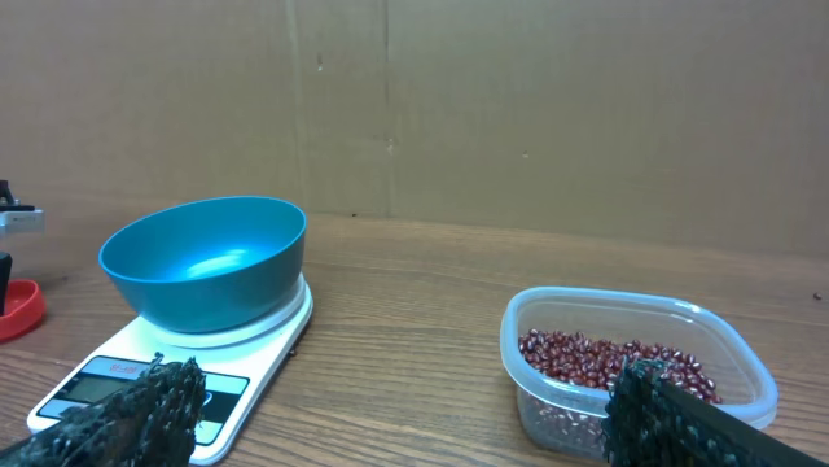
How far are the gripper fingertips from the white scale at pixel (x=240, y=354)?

~29.0 centimeters

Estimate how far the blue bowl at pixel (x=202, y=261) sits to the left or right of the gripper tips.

left 21.7 centimeters

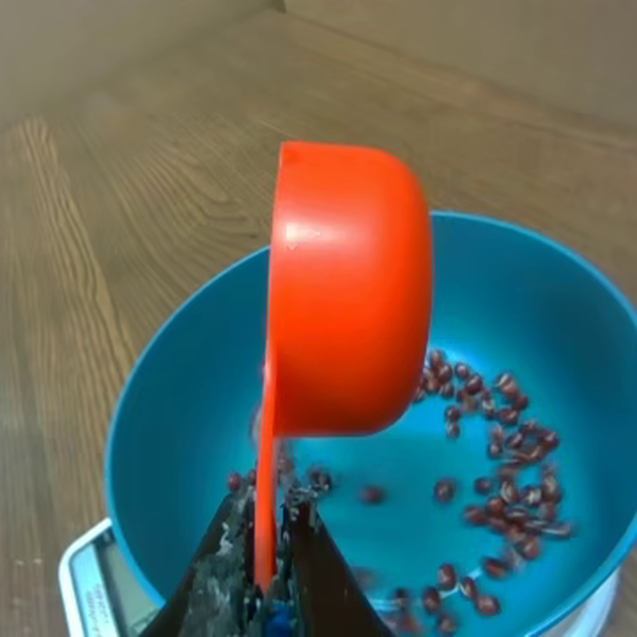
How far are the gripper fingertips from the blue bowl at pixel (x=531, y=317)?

~15.0 centimeters

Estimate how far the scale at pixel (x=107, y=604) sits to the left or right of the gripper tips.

left 7.4 centimeters

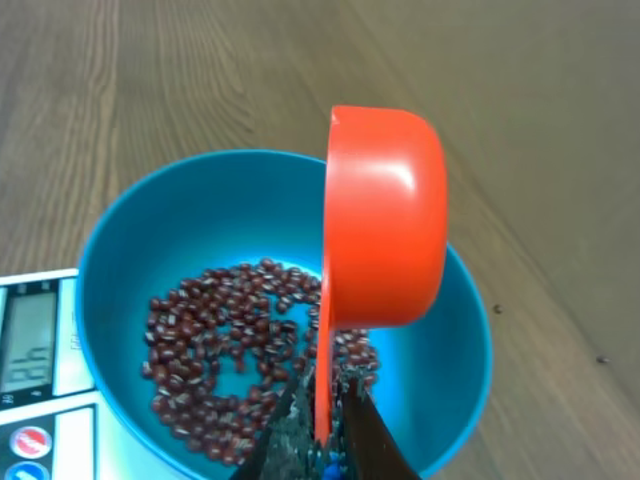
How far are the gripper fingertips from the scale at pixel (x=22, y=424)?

~16.5 centimeters

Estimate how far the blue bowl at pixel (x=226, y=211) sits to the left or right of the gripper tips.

left 6.1 centimeters

